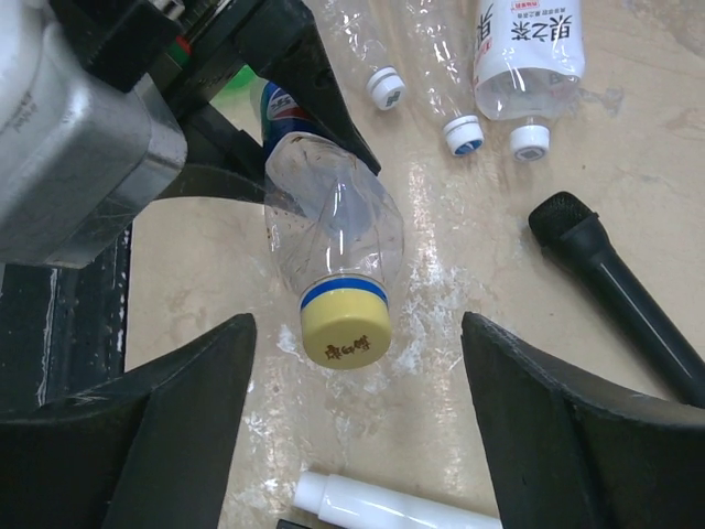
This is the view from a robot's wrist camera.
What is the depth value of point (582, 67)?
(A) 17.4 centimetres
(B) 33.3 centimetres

B

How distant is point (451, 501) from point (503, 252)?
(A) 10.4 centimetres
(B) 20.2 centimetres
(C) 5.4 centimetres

B

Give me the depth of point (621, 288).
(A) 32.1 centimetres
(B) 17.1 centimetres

A

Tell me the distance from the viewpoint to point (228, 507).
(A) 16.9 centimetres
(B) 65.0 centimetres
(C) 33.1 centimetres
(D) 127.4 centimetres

C

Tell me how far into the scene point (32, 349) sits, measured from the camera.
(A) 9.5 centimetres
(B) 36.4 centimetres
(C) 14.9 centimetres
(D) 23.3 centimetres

B

